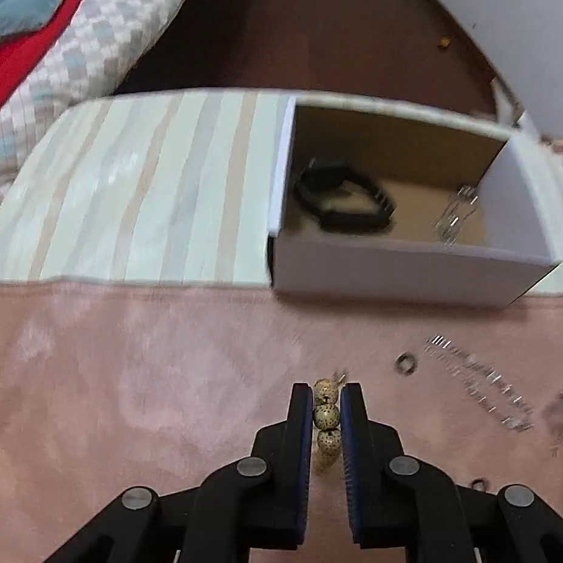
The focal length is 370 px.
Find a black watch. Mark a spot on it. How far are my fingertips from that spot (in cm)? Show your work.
Where the fingertips would meet: at (322, 393), depth ≈ 13.1 cm
Black watch: at (322, 175), depth ≈ 26.7 cm
Ahead = object depth − fingertip depth = 26.7 − 13.1 = 13.6 cm
Right of the fingertips ≈ -0.1 cm
Down from the fingertips ≈ -12.4 cm
Total distance = √(ahead² + right² + down²) = √(13.6² + (-0.1)² + (-12.4)²) = 18.4 cm
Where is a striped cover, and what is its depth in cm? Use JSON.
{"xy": [150, 189], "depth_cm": 27.2}
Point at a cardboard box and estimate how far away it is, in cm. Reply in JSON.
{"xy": [419, 162], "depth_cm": 28.5}
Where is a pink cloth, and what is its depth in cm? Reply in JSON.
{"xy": [85, 392], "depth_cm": 20.0}
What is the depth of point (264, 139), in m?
0.308
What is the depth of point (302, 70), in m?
1.090
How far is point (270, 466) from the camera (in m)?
0.074
